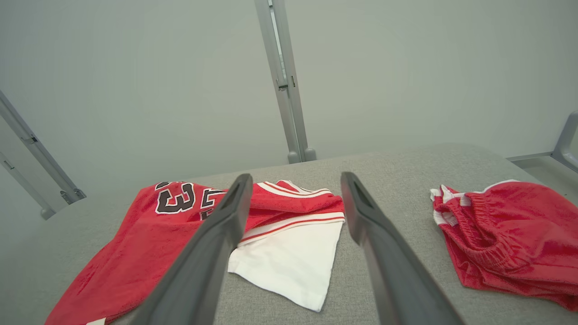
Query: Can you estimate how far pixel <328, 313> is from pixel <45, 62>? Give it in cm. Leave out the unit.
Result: 96.9
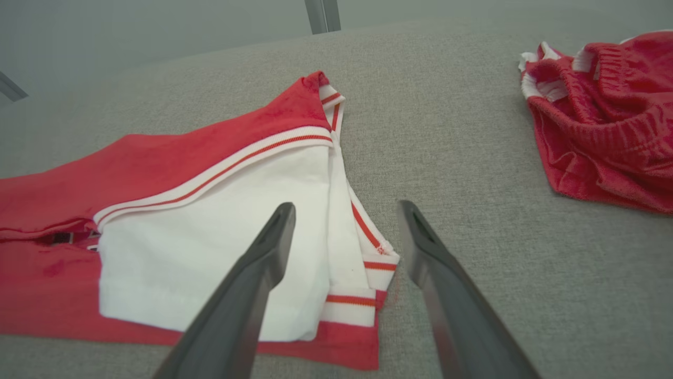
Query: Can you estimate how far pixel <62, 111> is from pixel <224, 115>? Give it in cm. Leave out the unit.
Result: 26.8
